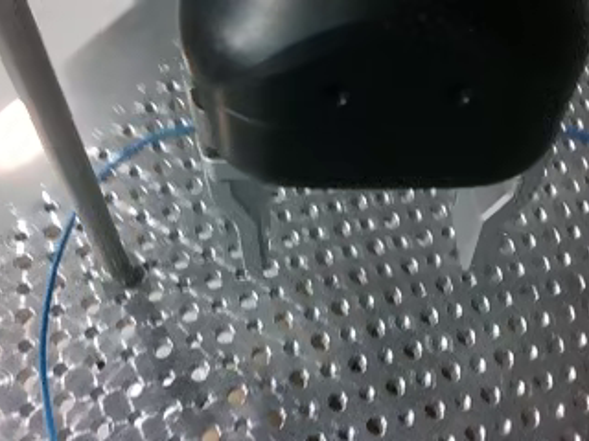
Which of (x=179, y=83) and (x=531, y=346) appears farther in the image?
(x=179, y=83)

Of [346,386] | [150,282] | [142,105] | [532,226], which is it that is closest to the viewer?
[346,386]

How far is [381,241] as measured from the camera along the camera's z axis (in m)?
0.293

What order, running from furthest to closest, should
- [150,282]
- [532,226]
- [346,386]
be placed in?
[532,226]
[150,282]
[346,386]

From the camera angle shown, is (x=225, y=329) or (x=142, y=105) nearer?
(x=225, y=329)

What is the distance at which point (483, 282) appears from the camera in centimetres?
28.4

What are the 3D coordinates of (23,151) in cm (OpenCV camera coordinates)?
(-14.4, -3.6, 30.6)

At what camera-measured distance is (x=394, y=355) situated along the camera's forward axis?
261mm

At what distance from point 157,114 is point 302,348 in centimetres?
16.0

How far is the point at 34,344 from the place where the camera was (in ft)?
0.831

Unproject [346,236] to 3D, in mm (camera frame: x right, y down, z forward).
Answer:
(28, 8, 293)

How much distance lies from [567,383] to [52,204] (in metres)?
0.268

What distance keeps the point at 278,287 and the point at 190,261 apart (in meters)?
0.046

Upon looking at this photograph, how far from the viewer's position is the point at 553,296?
0.283 meters

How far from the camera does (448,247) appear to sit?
0.294 m

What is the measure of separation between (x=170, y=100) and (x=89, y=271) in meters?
0.114

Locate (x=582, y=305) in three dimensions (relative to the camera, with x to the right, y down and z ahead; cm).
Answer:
(14.8, 4.4, 28.2)

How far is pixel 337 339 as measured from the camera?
0.263 meters

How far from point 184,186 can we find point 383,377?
0.468ft

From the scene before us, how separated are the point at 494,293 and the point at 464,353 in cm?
3.8

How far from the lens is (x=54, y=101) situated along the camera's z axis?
17.2 centimetres

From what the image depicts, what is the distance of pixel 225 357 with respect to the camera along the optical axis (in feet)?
0.839

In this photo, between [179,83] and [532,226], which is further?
[179,83]
